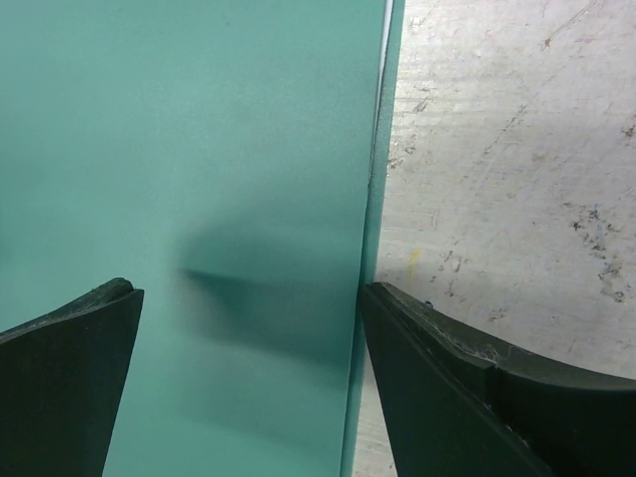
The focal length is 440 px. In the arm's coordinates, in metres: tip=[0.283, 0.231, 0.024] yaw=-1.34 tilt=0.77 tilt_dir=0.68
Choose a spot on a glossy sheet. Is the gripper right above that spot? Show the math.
Glossy sheet: at (124, 136)
Going straight down, the gripper lands at: (267, 276)
Error right in the picture ≈ -0.064 m
Error up in the picture ≈ 0.052 m
Picture right, in the arm's axes = (cos(yaw), sin(yaw)) = (cos(-1.34), sin(-1.34)) = (0.229, -0.973)
Picture up, in the arm's axes = (-sin(yaw), cos(yaw)) = (0.973, 0.229)
Move = error right × picture right + error up × picture up = -0.064 × (0.229, -0.973) + 0.052 × (0.973, 0.229) = (0.036, 0.074) m
New position = tip + move = (0.283, 0.231) + (0.036, 0.074) = (0.319, 0.305) m
Distance to move = √(0.036² + 0.074²) = 0.082 m
Lined up (within 0.02 m)? 0.082 ≥ 0.02, so no
